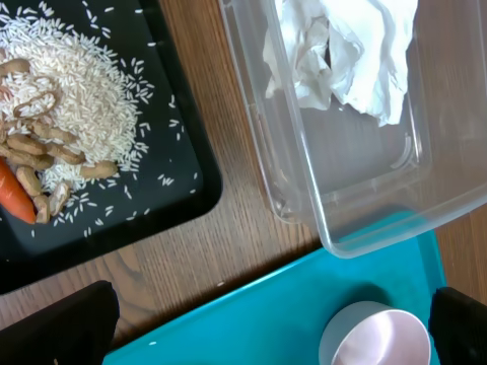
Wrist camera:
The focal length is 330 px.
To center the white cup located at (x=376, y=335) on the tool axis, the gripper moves 114 millimeters to the right and 242 millimeters down.
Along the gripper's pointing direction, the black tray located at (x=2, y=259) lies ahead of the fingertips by 126 millimeters.
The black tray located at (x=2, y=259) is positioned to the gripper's left.
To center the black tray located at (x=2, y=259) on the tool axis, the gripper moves 207 millimeters to the left and 89 millimeters down.
